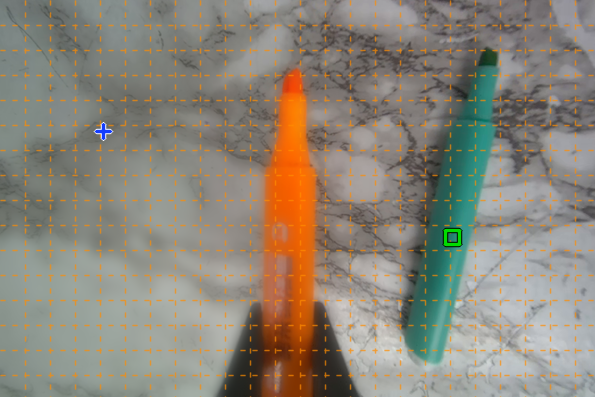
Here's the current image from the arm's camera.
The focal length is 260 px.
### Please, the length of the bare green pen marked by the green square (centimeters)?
11.9 cm

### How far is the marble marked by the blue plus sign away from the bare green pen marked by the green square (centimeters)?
18.2 cm

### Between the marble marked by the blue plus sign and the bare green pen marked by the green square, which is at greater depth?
the marble

